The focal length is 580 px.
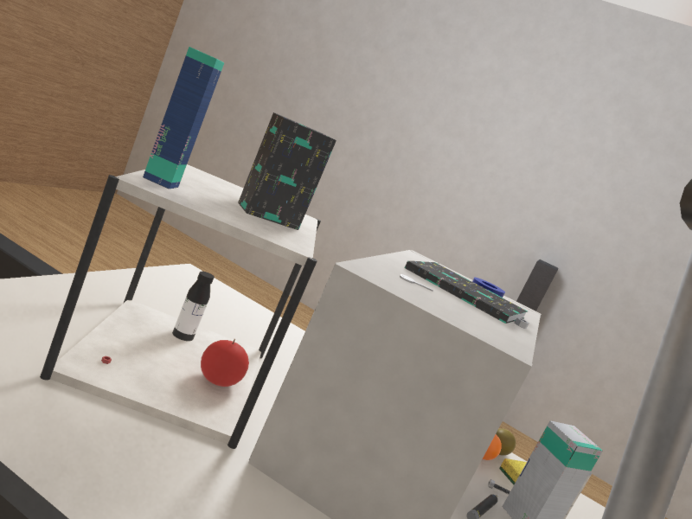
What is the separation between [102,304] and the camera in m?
1.16

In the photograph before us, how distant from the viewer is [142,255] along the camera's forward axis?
1.17 metres

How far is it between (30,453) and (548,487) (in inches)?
31.53

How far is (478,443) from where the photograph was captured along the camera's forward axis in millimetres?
749

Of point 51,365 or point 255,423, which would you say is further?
point 255,423

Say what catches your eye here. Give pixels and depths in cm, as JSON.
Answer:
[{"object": "box", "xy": [285, 172], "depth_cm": 93.5}, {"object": "bottle", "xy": [194, 307], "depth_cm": 110.9}, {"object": "book", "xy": [467, 291], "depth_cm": 95.7}]

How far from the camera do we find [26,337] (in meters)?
0.94

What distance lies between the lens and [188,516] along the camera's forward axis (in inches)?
28.17

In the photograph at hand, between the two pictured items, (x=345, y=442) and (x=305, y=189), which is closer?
(x=345, y=442)

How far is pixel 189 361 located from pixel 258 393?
245 millimetres

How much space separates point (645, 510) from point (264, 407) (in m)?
0.62

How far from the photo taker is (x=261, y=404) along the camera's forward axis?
1050 millimetres

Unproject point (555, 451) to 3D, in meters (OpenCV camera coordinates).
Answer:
(0.363, 0.331, 0.999)

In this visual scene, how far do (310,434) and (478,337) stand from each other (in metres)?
0.28

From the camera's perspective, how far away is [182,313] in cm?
111.7

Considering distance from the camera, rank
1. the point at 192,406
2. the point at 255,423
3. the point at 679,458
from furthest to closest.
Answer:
the point at 255,423
the point at 192,406
the point at 679,458

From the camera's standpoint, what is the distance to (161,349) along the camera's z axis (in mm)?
1056

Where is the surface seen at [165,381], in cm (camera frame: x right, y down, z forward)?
(-29.9, 20.3, 95.7)
